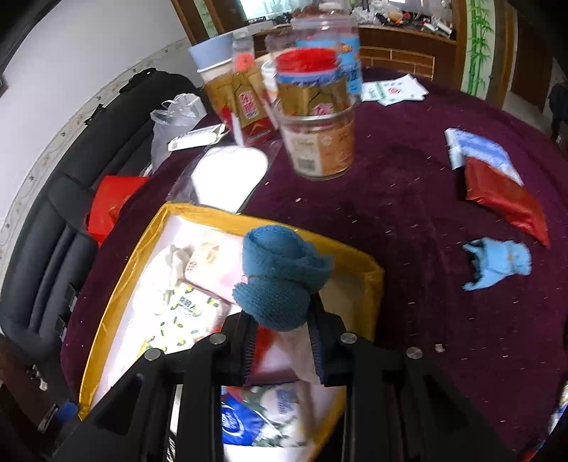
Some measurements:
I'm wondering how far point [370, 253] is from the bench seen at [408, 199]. 7.7 centimeters
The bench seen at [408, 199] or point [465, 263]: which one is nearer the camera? point [465, 263]
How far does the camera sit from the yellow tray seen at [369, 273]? 13.4 centimeters
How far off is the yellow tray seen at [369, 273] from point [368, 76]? 42.4 centimeters
